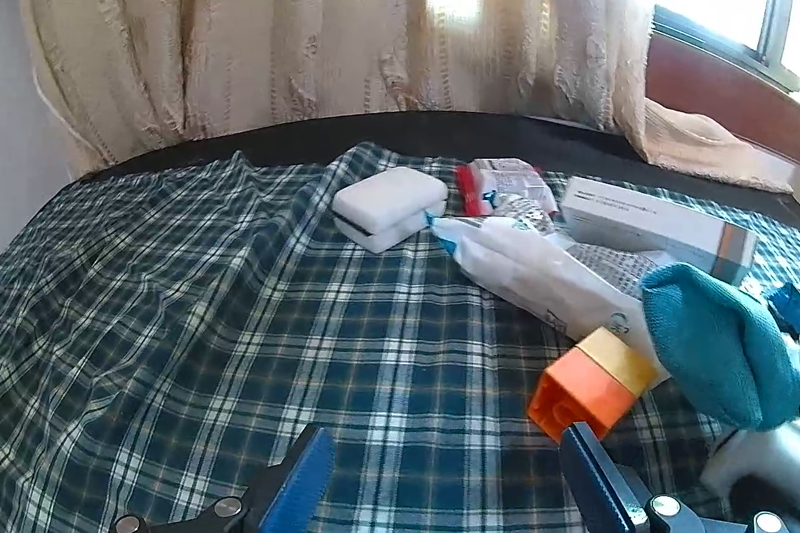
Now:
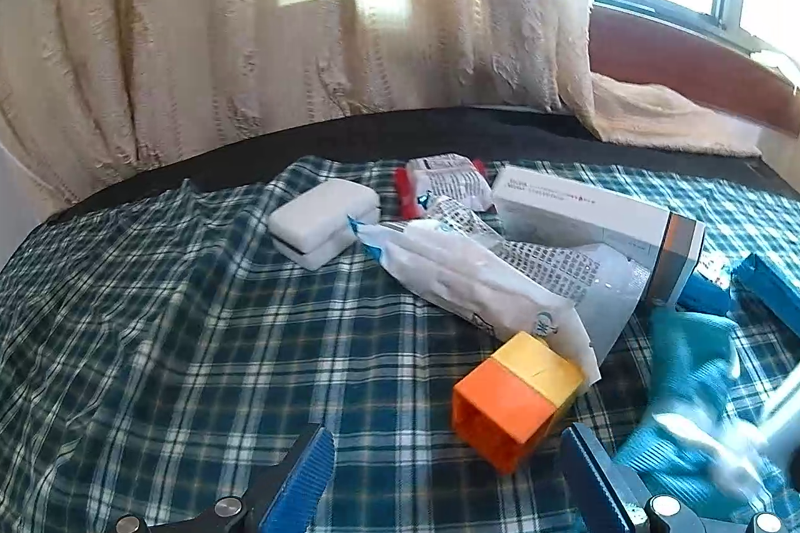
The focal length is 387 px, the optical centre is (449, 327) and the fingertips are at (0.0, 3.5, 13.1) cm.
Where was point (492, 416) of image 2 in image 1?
[580, 401]
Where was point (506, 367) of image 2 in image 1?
[591, 358]
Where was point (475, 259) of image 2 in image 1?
[552, 258]
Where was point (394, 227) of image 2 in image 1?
[468, 221]
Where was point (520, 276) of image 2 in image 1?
[595, 277]
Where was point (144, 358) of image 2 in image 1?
[197, 320]
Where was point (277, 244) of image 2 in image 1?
[339, 224]
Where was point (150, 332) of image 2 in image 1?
[206, 294]
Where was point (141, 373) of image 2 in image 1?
[192, 334]
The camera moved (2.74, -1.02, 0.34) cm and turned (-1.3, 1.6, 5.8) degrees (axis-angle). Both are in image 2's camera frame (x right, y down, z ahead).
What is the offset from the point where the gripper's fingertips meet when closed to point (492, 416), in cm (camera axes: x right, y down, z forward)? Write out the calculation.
In image 1: (580, 401)
Lens distortion: too large to triangulate
Depth ≈ 11.8 cm
Right of the camera = (x - centre x) · depth / focal length = (492 - 449) · 11.8 / 387 = 1.3 cm
Down from the camera = (y - centre y) · depth / focal length = (416 - 327) · 11.8 / 387 = 2.7 cm
Offset = (right, down, depth) - fingertips = (1.3, 2.7, 11.8) - (0.0, 3.5, 13.1) = (1.3, -0.8, -1.3) cm
Is that point where the fingertips would close? maybe
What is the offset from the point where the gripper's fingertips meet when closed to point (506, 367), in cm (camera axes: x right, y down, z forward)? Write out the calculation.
In image 1: (591, 358)
Lens distortion: too large to triangulate
Depth ≈ 12.9 cm
Right of the camera = (x - centre x) · depth / focal length = (506 - 449) · 12.9 / 387 = 1.9 cm
Down from the camera = (y - centre y) · depth / focal length = (367 - 327) · 12.9 / 387 = 1.3 cm
Offset = (right, down, depth) - fingertips = (1.9, 1.3, 12.9) - (0.0, 3.5, 13.1) = (1.9, -2.2, -0.2) cm
Is that point where the fingertips would close? no
